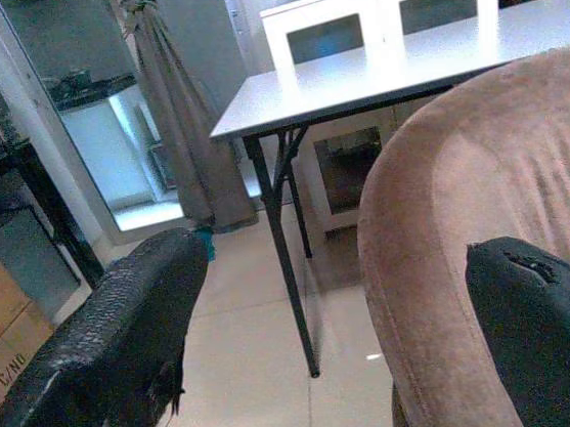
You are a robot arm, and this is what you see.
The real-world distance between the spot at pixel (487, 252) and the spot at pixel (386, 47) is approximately 116.4 centimeters.
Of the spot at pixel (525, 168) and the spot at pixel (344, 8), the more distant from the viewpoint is the spot at pixel (344, 8).
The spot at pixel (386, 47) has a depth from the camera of 113.7 centimeters.
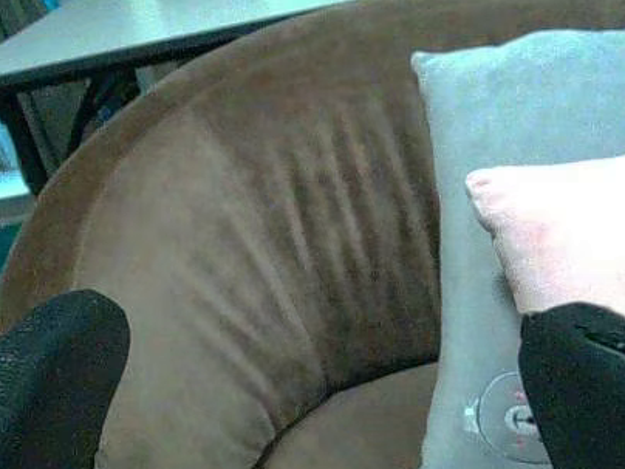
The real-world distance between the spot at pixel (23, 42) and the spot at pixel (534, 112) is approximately 78.8 centimeters.
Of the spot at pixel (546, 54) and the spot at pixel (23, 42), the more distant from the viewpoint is the spot at pixel (23, 42).
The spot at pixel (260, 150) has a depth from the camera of 61.5 centimeters.
